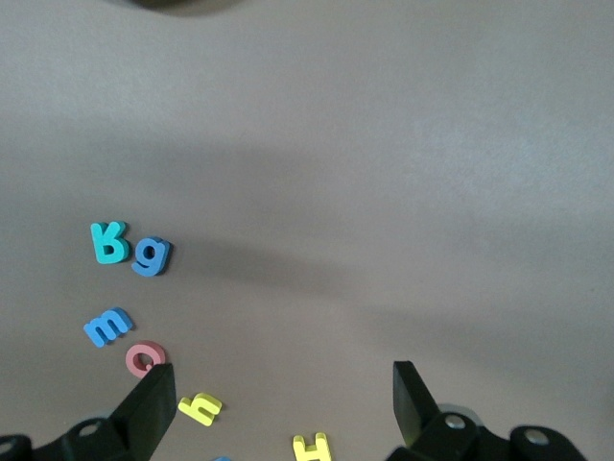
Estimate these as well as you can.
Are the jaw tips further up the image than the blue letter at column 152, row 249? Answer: No.
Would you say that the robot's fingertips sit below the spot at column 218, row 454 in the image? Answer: No.
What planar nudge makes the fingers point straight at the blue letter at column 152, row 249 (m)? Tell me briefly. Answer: That's 0.117 meters left and 0.029 meters up.
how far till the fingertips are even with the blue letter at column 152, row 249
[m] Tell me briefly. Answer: About 0.147 meters.
